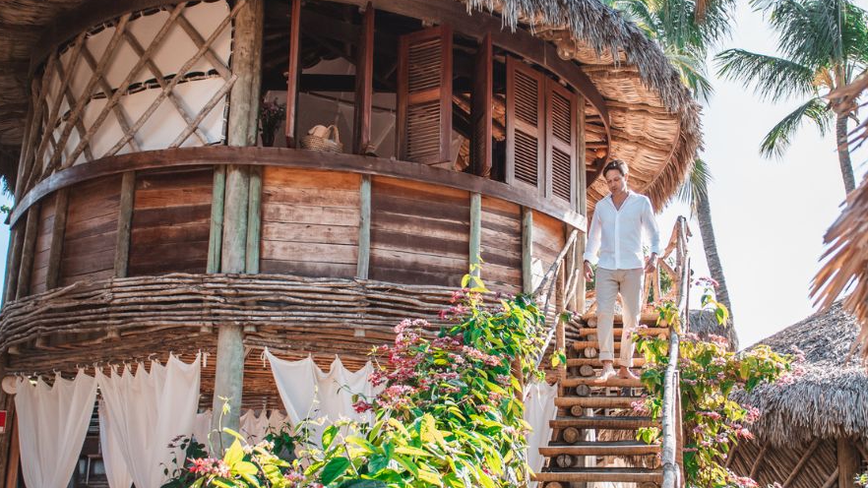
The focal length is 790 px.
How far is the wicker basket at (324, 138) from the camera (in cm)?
692.2
